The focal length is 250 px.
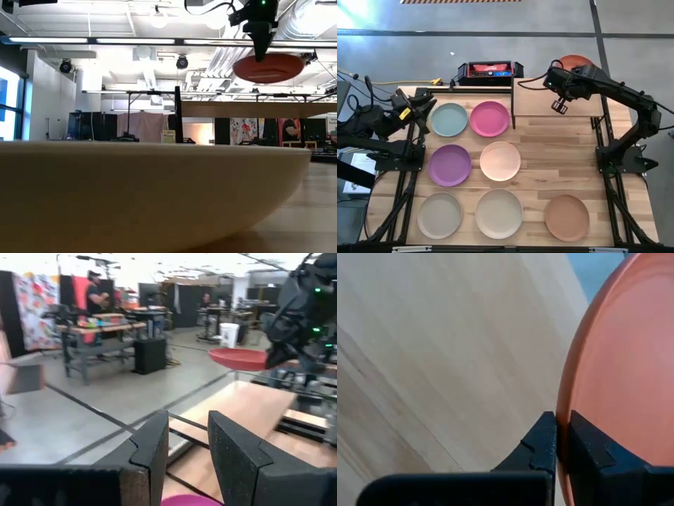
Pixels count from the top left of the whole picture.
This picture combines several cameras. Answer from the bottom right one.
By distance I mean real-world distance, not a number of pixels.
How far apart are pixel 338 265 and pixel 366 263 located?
1.6 centimetres

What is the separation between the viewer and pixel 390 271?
18.4cm

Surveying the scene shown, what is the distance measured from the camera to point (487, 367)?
0.708ft

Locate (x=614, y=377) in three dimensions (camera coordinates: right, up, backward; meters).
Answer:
(0.061, 0.001, -0.130)

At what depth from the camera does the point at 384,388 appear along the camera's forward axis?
32.4 cm

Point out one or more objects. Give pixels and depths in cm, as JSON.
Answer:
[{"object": "terracotta plate", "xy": [669, 373], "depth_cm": 14.7}]

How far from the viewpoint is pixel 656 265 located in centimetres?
12.3

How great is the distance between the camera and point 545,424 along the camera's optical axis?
8.8cm

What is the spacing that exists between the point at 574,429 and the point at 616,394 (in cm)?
6.3

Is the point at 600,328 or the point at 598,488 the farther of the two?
the point at 600,328

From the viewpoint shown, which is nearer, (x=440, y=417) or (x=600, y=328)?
(x=600, y=328)

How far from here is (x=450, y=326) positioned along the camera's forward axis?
0.202 m

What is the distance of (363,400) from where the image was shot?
31.7 centimetres

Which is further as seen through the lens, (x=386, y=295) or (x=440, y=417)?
(x=440, y=417)

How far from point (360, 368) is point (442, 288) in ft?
0.583

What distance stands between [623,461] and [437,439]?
17.0cm

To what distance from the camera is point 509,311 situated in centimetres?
21.9

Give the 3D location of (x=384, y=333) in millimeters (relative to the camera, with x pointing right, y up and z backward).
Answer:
(-85, 33, -186)
